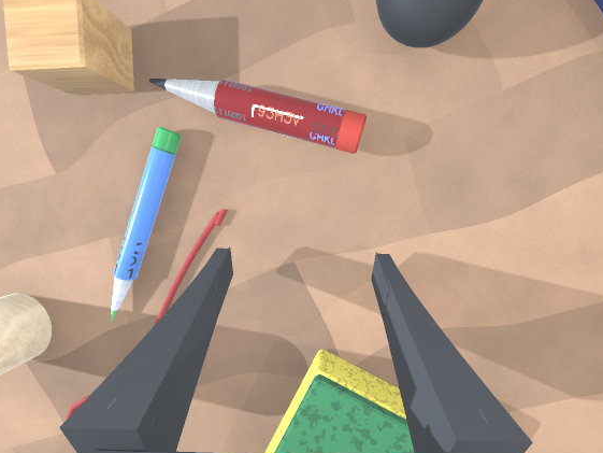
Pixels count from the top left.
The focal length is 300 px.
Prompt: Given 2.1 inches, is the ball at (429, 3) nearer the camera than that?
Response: No

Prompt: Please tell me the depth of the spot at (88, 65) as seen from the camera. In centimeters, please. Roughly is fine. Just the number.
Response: 13

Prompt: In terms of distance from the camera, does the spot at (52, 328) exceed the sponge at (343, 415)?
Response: Yes

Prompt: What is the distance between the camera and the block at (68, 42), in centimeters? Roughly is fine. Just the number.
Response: 13

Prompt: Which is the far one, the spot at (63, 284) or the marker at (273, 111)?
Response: spot at (63, 284)

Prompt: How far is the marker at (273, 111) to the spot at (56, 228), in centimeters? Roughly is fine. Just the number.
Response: 15

